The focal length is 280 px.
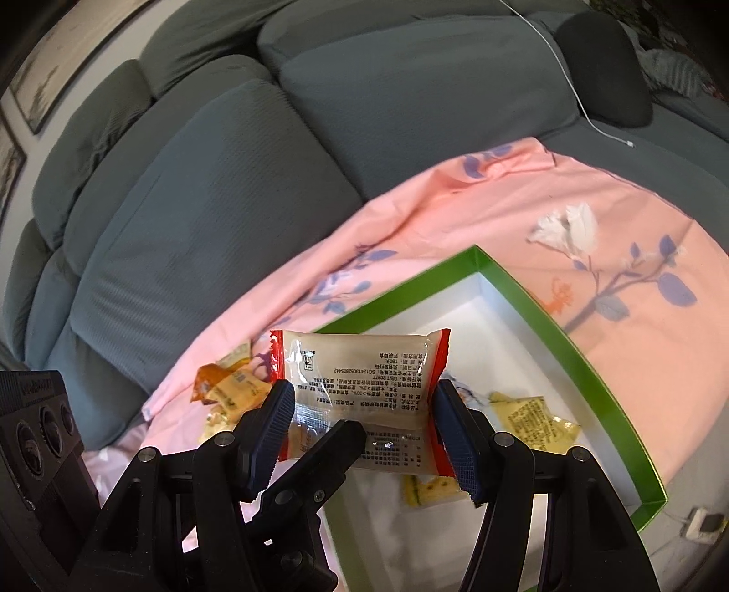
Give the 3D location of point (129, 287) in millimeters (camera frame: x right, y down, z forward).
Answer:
(-439, -45, 394)

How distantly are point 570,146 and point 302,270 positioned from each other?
590 millimetres

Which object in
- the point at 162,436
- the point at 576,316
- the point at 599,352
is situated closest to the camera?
the point at 599,352

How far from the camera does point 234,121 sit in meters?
0.340

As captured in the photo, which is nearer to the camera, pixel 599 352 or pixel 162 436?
pixel 599 352

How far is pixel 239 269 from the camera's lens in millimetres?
436

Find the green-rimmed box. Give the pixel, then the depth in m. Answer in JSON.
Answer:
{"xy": [547, 326], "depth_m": 0.177}

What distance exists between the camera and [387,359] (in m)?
0.120

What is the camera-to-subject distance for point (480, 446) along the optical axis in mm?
73

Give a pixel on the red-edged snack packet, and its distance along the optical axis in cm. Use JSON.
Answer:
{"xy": [360, 364], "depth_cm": 12.4}

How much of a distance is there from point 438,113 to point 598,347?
1.427 ft

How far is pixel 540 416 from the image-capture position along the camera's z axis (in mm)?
156

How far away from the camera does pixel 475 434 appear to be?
7.9 cm

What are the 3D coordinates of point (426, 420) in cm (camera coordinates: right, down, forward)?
(2.8, 4.7, 11.4)

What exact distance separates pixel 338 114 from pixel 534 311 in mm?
412

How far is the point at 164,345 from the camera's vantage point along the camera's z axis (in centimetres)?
45.7

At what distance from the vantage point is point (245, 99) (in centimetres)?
33.3

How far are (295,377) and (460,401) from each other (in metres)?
0.082

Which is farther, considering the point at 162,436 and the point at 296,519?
the point at 162,436
